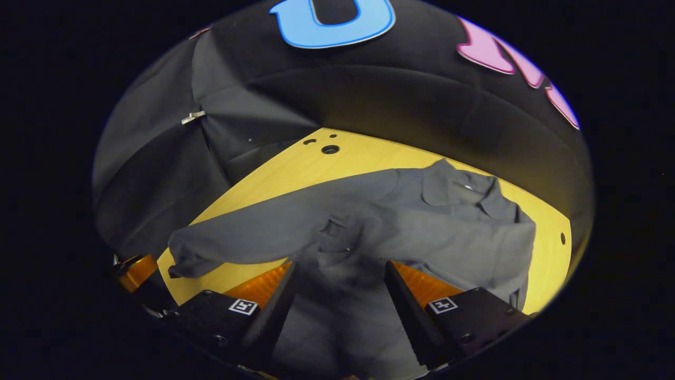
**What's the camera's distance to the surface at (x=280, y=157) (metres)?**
Somewhere near 0.46 metres.

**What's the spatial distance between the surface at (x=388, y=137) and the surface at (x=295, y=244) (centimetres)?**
It's about 42 centimetres.

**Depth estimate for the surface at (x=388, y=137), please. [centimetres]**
The depth is 47 centimetres.

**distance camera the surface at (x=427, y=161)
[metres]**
Maybe 0.39 metres.

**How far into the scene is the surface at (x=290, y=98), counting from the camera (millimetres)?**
It's 478 millimetres away.

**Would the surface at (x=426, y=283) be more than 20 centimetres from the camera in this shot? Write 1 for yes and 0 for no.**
0

